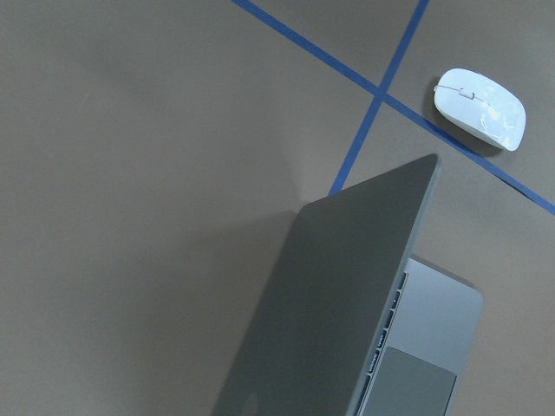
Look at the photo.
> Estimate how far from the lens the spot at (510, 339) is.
It's 16.5 in away.
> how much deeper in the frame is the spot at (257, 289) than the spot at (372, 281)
The spot at (257, 289) sits 6.6 in further back.
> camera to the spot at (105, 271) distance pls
It's about 12.4 in away.
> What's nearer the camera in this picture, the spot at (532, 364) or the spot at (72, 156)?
The spot at (72, 156).
